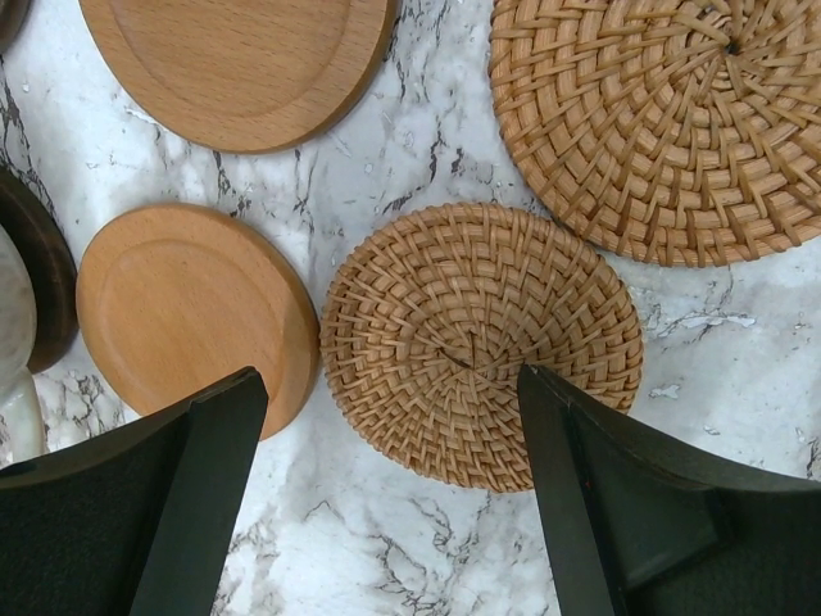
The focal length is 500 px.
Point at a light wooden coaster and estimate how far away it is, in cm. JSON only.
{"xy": [237, 76], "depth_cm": 13.7}
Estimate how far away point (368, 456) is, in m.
0.184
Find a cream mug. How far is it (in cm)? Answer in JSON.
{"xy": [21, 416], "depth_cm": 16.8}
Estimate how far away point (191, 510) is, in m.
0.099
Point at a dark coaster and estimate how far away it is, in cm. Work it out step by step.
Position in the image: (32, 230)
Edge pixels: (26, 188), (60, 358)
Apparent span = sqrt((60 - 26)^2 + (358 - 188)^2) = 173 px
Physical span ≈ 6.3 cm
Distance = focal length * physical span / apparent span = 500 * 6.3 / 173 = 18.2 cm
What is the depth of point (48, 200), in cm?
17.1
